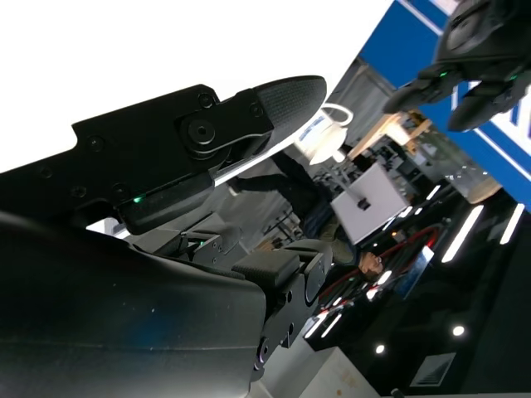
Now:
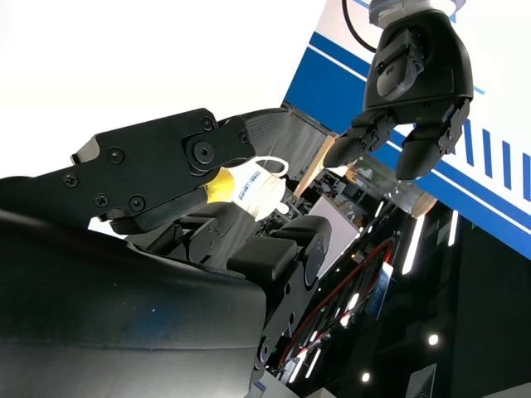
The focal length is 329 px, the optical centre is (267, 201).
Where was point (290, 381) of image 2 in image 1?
[306, 336]
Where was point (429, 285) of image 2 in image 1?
[467, 278]
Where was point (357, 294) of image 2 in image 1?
[389, 272]
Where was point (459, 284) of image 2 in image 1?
[501, 284]
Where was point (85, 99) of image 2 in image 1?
[188, 11]
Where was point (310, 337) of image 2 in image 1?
[334, 302]
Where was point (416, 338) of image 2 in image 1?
[441, 326]
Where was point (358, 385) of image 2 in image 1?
[371, 354]
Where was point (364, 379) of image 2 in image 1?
[378, 350]
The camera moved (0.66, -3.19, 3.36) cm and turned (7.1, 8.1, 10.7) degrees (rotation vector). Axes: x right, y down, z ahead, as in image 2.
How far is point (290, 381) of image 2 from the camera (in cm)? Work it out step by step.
In image 1: (306, 336)
Lens distortion: small
Corrected for the turn = (306, 336) rotated by (-7.1, -8.1, -10.7) degrees = (290, 378)
Parallax in y = 378 - 381 = -3 px, too small to triangulate
Estimated depth ≈ 407.3 cm
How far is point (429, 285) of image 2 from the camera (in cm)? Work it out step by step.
In image 1: (467, 278)
Lens distortion: small
Corrected for the turn = (467, 278) rotated by (-7.1, -8.1, -10.7) degrees = (426, 282)
Parallax in x = 426 - 429 = -3 px, too small to triangulate
Estimated depth ≈ 344.4 cm
